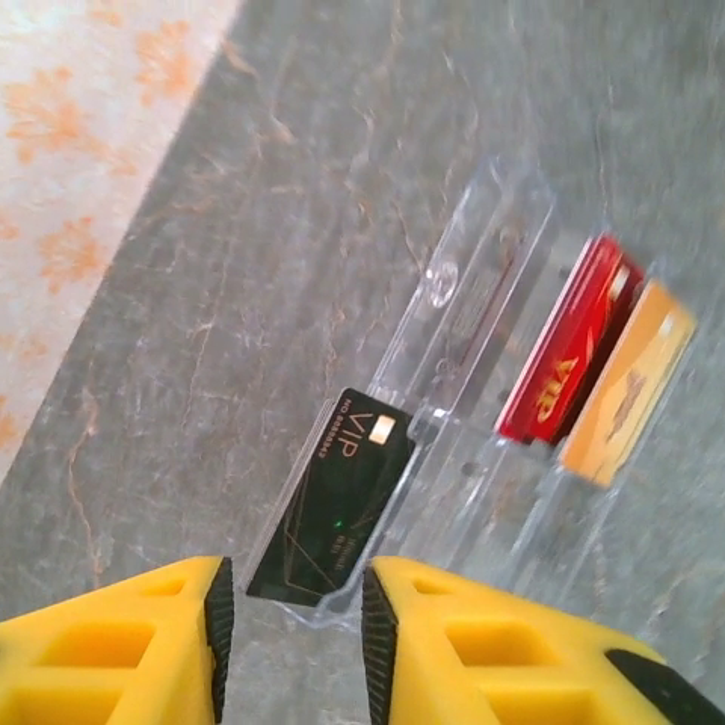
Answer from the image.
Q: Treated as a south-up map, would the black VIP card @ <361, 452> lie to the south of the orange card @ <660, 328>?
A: no
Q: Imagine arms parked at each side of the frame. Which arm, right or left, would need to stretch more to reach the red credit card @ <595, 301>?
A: left
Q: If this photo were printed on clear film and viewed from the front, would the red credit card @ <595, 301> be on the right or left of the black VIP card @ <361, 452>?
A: right
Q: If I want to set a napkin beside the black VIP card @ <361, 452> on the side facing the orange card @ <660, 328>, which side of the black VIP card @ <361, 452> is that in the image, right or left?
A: right
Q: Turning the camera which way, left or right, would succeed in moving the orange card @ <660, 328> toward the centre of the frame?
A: right
